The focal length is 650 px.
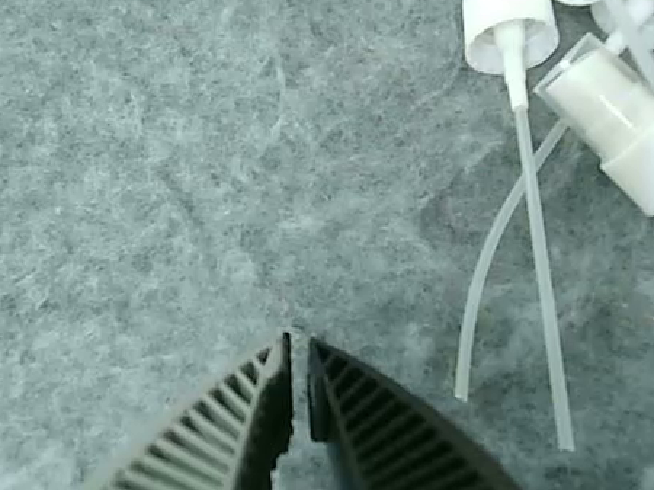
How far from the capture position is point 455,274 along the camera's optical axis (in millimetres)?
161

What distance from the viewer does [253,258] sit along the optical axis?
173mm

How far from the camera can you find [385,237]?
0.17m

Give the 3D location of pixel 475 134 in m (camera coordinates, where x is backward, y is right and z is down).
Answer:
(-0.169, 0.039, -0.029)

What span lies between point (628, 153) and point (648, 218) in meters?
0.02

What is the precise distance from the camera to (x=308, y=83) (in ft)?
0.60

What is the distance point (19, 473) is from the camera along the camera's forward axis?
0.565 feet

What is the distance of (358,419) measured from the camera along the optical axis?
0.354 feet

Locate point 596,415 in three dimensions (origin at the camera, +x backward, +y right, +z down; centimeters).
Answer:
(-14.5, 6.1, 3.9)

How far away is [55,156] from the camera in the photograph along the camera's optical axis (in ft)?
0.64

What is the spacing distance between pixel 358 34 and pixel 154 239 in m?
0.08

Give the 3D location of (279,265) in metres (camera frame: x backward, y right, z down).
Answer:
(-0.171, -0.012, 0.005)

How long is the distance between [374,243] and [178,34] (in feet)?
0.29

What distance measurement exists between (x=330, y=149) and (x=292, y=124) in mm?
13

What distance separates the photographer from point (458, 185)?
0.17 metres

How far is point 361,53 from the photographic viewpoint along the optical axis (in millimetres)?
183

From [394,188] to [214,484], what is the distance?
9.8cm

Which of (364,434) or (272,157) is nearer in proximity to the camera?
(364,434)

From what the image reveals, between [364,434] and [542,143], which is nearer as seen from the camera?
[364,434]

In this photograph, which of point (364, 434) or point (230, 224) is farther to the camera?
point (230, 224)

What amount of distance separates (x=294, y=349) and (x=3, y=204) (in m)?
0.10
